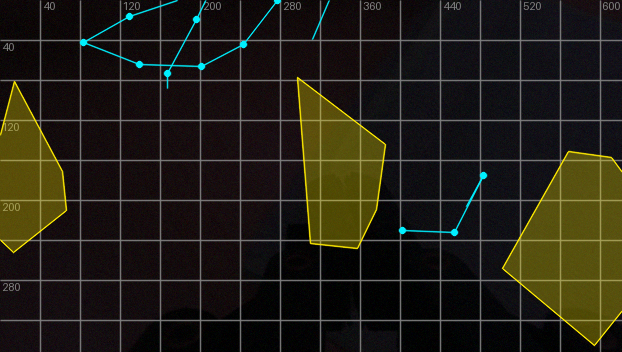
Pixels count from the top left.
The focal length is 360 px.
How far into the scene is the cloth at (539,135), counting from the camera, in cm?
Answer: Seen from the camera, the cloth at (539,135) lies at a depth of 18.2 cm.
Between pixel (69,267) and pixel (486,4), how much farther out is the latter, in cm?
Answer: From the viewpoint, pixel (486,4) is farther than pixel (69,267) by approximately 4.7 cm.
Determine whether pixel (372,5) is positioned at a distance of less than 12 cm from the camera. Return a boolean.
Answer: false
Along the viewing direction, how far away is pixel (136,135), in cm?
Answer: Seen from the camera, pixel (136,135) lies at a depth of 18.2 cm.
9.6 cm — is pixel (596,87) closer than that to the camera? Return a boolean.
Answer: false
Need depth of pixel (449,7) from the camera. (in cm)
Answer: The camera depth at pixel (449,7) is 18.8 cm.
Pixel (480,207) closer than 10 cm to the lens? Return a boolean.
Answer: false
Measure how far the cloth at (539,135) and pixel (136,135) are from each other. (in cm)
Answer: distance from the cloth at (539,135) to pixel (136,135) is roughly 20.7 cm
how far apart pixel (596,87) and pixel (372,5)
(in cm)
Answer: The vector from pixel (596,87) to pixel (372,5) has a length of 13.8 cm.
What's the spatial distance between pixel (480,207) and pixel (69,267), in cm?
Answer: Taking depth into account, pixel (480,207) and pixel (69,267) are 18.3 cm apart.
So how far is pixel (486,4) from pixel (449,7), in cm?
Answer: As the crow flies, pixel (486,4) to pixel (449,7) is 2.6 cm.
